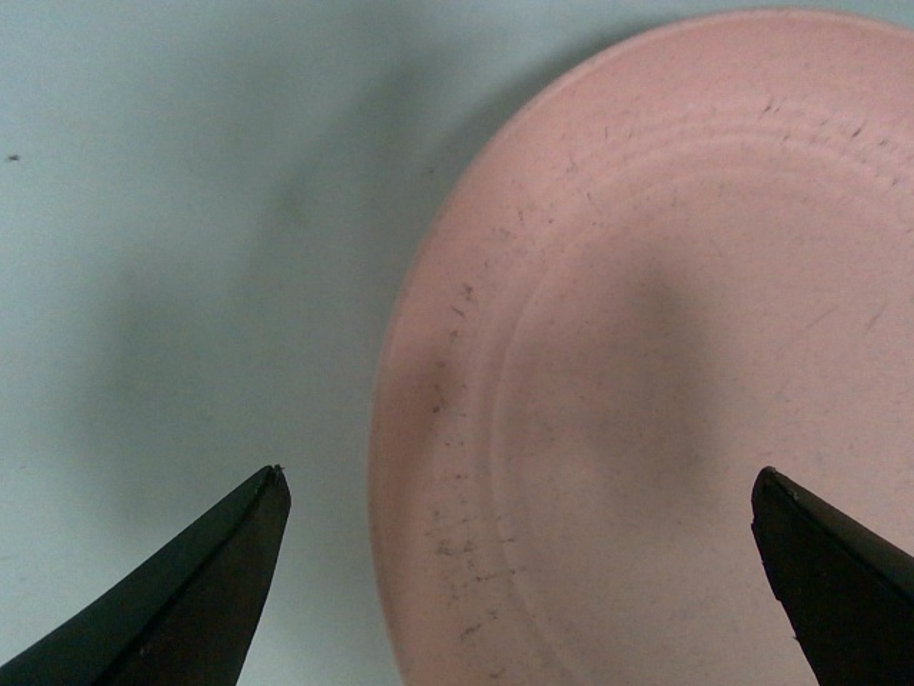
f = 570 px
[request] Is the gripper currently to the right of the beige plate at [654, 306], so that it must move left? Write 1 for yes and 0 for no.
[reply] 0
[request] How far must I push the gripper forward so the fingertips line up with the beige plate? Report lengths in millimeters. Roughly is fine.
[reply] 60 mm
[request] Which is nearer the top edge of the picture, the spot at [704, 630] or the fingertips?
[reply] the fingertips
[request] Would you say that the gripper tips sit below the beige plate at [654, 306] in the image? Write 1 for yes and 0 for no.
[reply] 1
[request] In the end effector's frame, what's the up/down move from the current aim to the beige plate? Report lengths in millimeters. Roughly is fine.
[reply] 4 mm up
